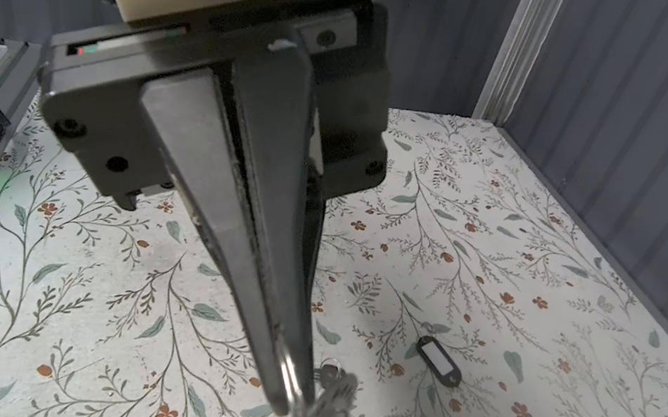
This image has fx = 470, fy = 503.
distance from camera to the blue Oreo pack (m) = Not visible.
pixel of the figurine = Figurine not visible.
